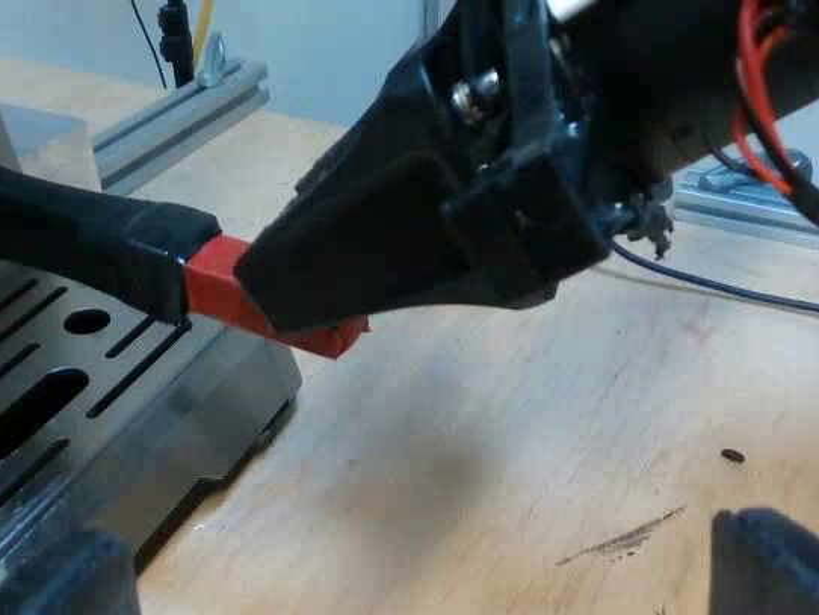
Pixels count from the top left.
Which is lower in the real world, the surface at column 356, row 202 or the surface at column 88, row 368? surface at column 88, row 368
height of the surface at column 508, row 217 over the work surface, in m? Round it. 0.21
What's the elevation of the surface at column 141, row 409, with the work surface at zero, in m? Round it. 0.06
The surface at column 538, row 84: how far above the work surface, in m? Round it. 0.22
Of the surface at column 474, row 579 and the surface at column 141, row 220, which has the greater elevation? surface at column 141, row 220
